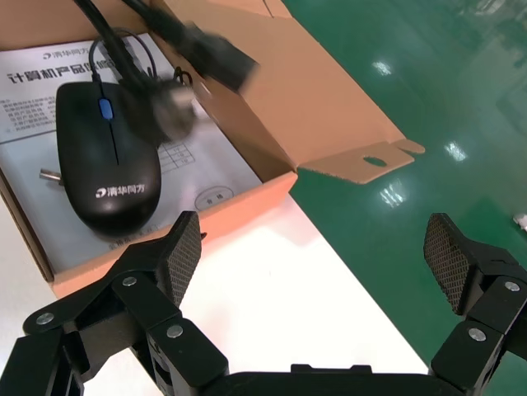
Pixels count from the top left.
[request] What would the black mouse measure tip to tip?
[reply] Around 9.9cm
